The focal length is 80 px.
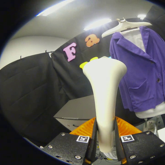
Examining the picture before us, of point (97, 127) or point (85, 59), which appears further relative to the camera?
point (85, 59)

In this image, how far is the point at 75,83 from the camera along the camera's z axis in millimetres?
1173

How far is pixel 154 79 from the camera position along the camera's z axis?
24.7 cm

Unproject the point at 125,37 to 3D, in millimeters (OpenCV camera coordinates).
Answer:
(212, -298, 295)

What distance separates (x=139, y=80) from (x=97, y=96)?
12.90 inches

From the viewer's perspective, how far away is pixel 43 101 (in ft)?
3.146

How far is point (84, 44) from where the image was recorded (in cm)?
100.0

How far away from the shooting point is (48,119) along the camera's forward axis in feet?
2.973

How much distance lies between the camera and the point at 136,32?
243mm

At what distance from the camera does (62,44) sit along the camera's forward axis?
219.3 centimetres

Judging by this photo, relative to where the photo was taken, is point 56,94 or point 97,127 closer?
point 97,127

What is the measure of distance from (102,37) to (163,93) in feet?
1.808

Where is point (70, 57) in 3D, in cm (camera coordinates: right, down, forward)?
(-20.7, -44.5, 112.1)

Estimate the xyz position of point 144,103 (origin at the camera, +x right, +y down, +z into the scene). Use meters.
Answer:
(0.349, 0.139, 0.309)

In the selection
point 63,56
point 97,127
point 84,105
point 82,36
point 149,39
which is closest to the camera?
point 97,127

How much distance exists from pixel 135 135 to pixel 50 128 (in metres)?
1.209

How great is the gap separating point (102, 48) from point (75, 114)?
3.047 ft

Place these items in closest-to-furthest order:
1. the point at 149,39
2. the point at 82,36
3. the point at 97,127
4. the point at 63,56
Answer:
the point at 97,127, the point at 149,39, the point at 82,36, the point at 63,56

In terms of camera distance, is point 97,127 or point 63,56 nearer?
point 97,127

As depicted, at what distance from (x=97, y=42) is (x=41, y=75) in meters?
0.993

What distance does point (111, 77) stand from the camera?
0.393 feet

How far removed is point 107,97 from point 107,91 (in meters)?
0.011

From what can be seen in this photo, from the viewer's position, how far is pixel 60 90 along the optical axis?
1.206 metres
